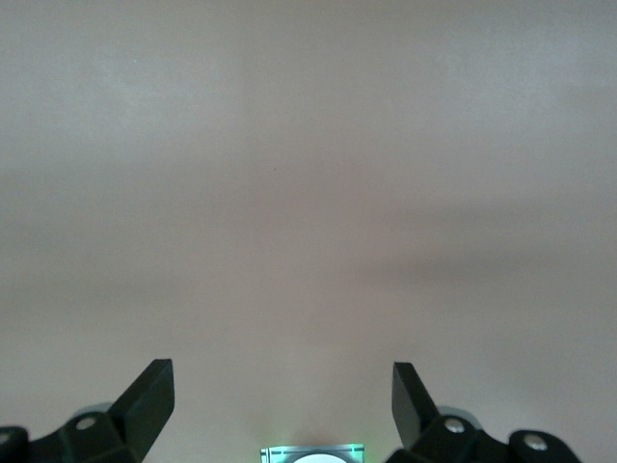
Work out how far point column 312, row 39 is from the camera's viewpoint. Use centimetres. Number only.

52

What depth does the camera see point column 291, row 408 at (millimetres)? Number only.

677

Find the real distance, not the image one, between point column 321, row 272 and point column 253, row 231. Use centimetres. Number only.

13

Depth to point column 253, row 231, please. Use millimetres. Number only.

588

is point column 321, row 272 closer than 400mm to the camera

No

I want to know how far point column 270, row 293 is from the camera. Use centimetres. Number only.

62

